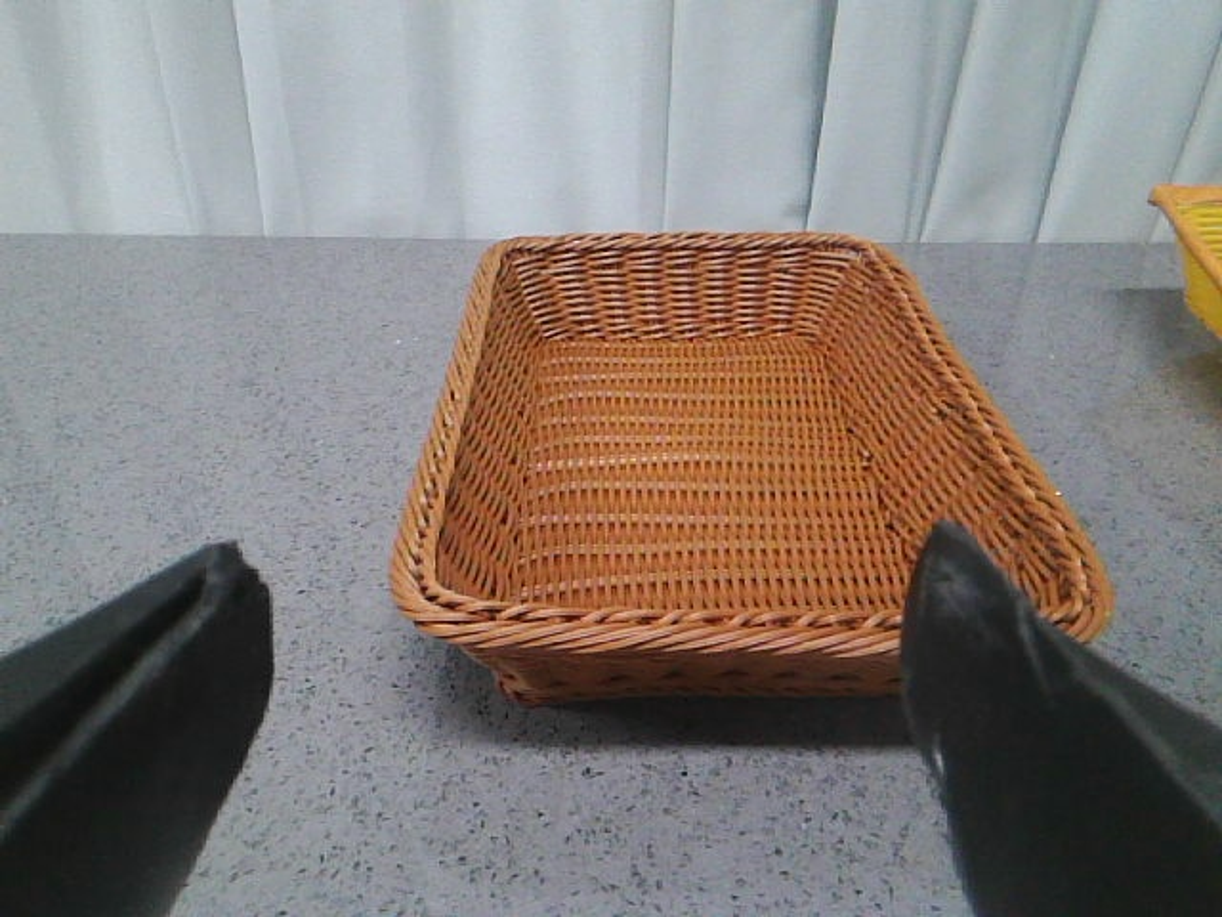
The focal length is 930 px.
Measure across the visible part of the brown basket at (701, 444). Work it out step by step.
Physical span ≈ 24.3 cm
Edge pixels: (417, 473), (1028, 456)
Span in pixels = √((1028 − 417)² + (473 − 456)²) = 611 px
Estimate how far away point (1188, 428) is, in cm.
52.3
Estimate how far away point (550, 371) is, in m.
0.548
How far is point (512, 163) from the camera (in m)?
0.724
